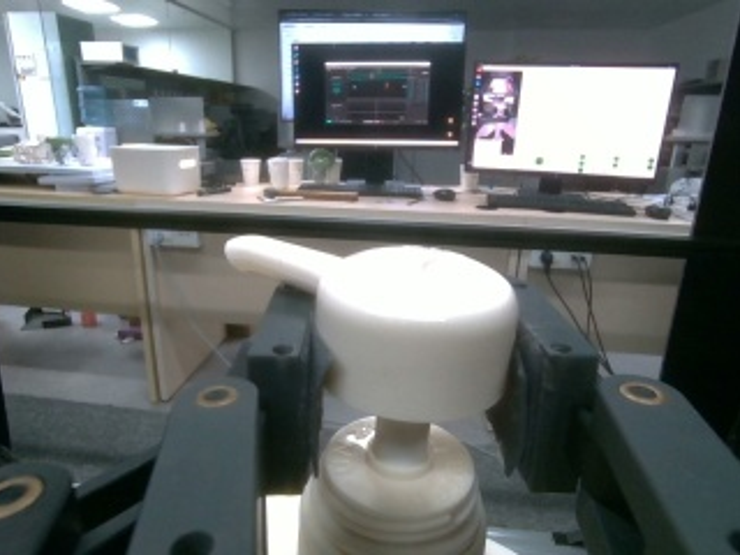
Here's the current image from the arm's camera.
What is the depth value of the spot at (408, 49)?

about 1.72 meters

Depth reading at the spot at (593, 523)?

about 0.07 meters

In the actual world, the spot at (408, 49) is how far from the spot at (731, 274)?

about 1.19 meters

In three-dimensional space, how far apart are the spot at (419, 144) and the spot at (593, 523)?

about 1.84 meters

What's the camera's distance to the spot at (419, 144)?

about 1.83 meters

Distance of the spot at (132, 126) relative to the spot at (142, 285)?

about 4.00 meters

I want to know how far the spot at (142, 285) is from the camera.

about 1.64 meters

